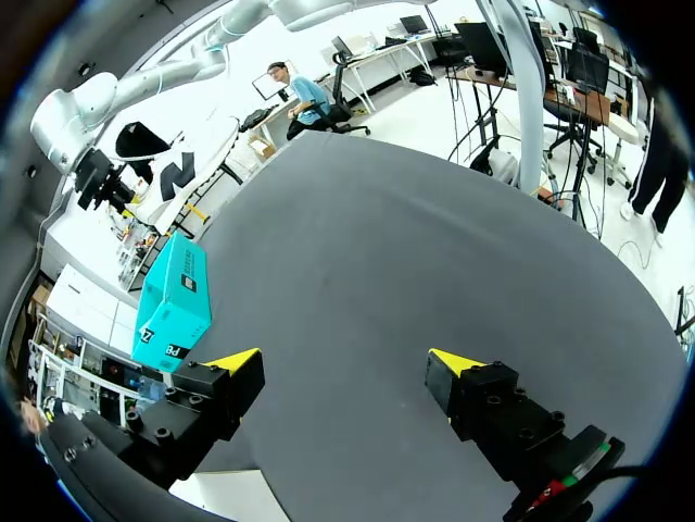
- what is distance of the spot at pixel column 333, row 251 to the camera
- 44 cm.
- What distance is the spot at pixel column 314, row 450 from the camera at?
- 26 cm.
- Work out how far the spot at pixel column 303, row 296 is from the camera's viewpoint.
- 42 cm.
- In this picture, how far from the camera is the spot at pixel column 506, row 334?
- 23 cm.
- Need depth of the spot at pixel column 187, row 107 from the camera.
- 186 cm.
- Work out how far the spot at pixel column 166, row 179 is from the camera's viewpoint.
- 31 cm.
- Quick check: how far is the spot at pixel column 187, row 107 from the spot at pixel column 506, row 334?
- 348 cm.
